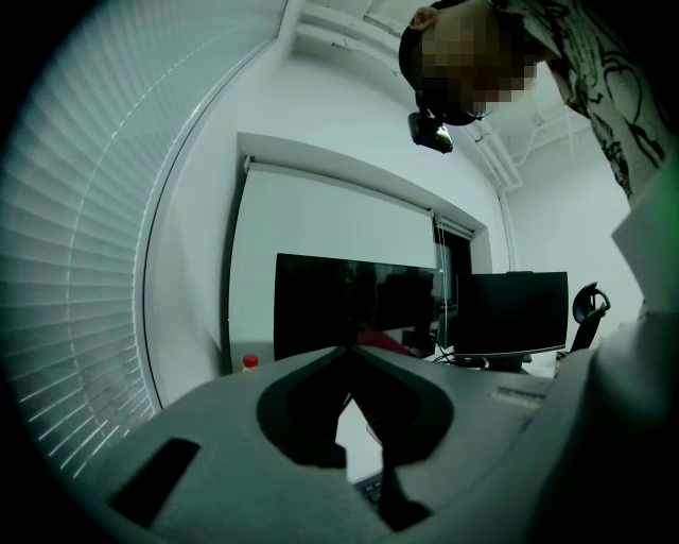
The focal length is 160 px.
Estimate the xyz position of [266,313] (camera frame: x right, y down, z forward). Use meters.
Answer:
(-0.324, 0.185, 0.635)

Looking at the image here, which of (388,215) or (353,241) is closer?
(353,241)

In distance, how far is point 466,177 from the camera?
4.100ft

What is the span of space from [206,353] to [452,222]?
6.135 feet

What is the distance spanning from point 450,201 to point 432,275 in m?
0.85

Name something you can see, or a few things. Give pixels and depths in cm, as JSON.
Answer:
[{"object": "curved monitor", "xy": [357, 307], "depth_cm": 44.3}, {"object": "red-capped bottle", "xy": [251, 362], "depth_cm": 28.3}]

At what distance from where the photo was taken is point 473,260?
58.20 inches

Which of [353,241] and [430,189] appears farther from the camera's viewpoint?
[430,189]

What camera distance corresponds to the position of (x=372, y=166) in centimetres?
74.4

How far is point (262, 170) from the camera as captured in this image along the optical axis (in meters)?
0.66

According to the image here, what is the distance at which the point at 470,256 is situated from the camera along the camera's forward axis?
4.943 feet

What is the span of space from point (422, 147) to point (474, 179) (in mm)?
964

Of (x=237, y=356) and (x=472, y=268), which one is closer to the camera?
(x=237, y=356)

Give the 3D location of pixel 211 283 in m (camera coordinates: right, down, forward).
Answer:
(-0.513, 0.049, 0.526)

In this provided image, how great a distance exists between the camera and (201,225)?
40.2cm

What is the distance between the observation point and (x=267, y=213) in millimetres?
661

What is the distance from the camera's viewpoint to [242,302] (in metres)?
0.60

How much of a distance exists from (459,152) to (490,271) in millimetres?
1366
